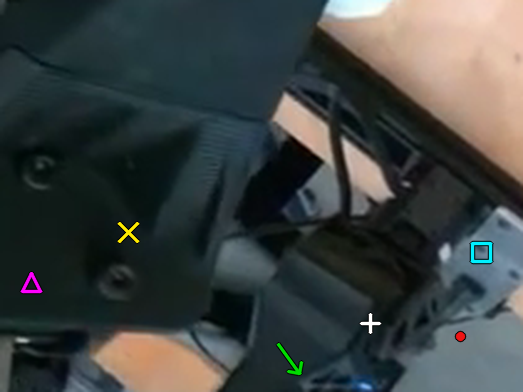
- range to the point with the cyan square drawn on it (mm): 531
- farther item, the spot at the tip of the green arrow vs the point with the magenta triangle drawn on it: spot at the tip of the green arrow
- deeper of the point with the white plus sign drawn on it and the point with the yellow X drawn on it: point with the white plus sign drawn on it
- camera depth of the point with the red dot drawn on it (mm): 3046
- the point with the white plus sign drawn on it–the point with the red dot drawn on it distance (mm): 2729
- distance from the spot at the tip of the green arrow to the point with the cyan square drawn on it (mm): 160
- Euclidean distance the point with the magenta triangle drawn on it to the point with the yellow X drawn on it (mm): 14
